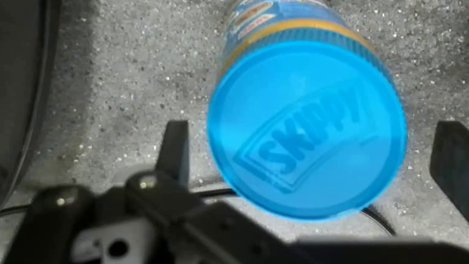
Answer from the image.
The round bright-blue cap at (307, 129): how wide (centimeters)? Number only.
6.9
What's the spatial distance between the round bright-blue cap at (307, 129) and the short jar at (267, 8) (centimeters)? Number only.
7.0
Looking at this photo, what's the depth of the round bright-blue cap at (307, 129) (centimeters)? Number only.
16.1
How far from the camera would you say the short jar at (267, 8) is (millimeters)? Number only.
207
